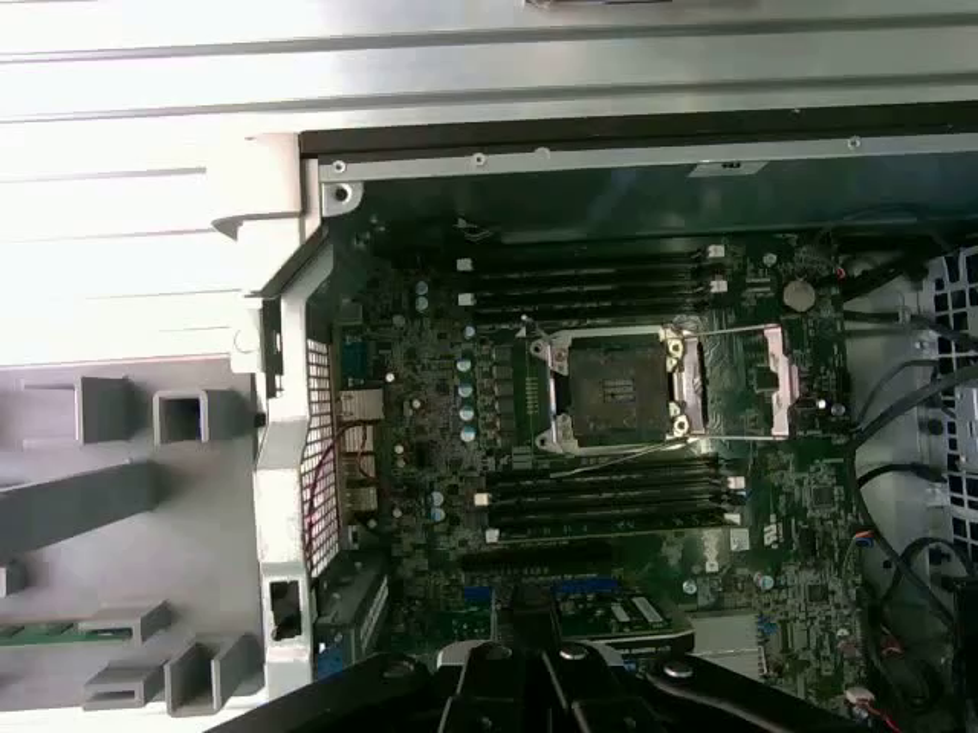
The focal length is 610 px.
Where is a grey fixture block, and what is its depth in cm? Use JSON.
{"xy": [46, 512], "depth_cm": 27.4}
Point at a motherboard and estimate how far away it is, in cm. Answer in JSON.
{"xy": [602, 420], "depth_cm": 36.1}
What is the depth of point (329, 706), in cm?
9.1
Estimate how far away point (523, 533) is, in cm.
35.7
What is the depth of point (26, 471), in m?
0.370
